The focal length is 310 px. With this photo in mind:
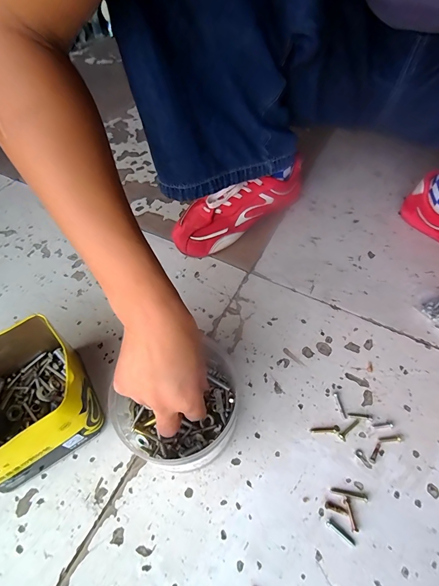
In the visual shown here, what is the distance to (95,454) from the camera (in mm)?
325

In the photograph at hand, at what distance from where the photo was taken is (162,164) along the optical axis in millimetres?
322

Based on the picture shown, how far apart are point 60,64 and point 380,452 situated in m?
0.43

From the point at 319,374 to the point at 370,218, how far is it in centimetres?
29.1

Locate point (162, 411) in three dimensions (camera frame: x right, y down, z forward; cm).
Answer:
(-4.7, 9.7, 25.9)

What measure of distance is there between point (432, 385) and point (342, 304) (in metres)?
0.13

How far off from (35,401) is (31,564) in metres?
0.14

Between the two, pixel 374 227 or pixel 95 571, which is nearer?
pixel 95 571

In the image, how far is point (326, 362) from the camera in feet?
1.23

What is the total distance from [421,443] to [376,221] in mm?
326

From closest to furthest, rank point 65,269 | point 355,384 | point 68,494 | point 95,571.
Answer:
point 95,571 < point 68,494 < point 355,384 < point 65,269

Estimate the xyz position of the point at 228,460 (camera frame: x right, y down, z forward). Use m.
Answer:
(0.009, 0.167, 0.320)

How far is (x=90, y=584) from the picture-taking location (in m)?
0.27

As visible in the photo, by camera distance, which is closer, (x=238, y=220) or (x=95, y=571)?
(x=95, y=571)

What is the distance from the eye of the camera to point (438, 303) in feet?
1.31

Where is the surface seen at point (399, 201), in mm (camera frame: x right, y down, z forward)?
(308, -159, 533)

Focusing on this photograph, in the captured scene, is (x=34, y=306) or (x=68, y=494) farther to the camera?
(x=34, y=306)

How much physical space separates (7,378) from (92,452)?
0.13 meters

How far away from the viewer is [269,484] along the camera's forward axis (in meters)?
0.31

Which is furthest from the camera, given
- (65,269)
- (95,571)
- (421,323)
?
(65,269)

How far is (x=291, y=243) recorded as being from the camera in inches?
18.92

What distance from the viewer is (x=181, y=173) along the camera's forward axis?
1.060ft

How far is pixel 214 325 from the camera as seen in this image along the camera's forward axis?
1.331ft
